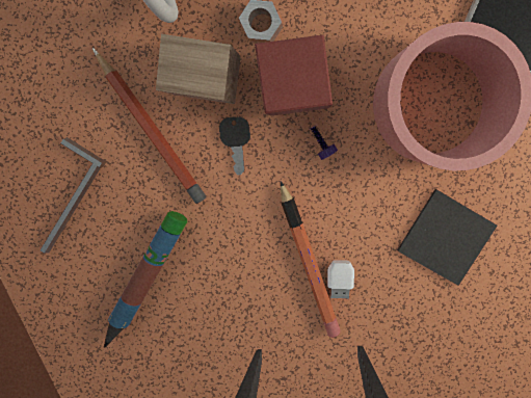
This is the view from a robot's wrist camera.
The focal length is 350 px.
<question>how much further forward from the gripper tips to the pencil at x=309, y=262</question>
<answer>About 0.099 m along the axis.</answer>
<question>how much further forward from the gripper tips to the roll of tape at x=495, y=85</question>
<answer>About 0.089 m along the axis.</answer>
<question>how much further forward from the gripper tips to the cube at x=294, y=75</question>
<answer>About 0.067 m along the axis.</answer>
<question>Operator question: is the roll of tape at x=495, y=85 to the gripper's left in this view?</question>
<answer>no</answer>
